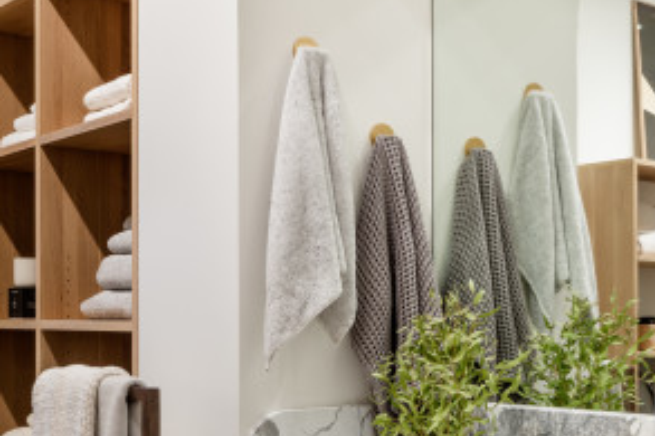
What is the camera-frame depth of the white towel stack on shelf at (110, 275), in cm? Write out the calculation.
Edges: (128, 218), (127, 319)
Physical span across the view ≈ 23.0 cm
Apparent span = √((128 - 127)² + (319 - 218)²) = 101 px
Focal length ≈ 1130 px
Depth = focal length × physical span / apparent span = 1130 × 23.0 / 101 = 257.3 cm
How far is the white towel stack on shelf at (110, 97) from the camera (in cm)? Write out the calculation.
Edges: (83, 108), (133, 88)
Physical span across the view ≈ 12.4 cm
Apparent span = √((133 - 83)² + (108 - 88)²) = 54 px
Depth = focal length × physical span / apparent span = 1130 × 12.4 / 54 = 259.5 cm
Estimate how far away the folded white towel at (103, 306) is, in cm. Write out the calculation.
Edges: (80, 304), (132, 305)
Physical span across the view ≈ 11.8 cm
Apparent span = √((132 - 80)² + (305 - 304)²) = 52 px
Depth = focal length × physical span / apparent span = 1130 × 11.8 / 52 = 256.4 cm
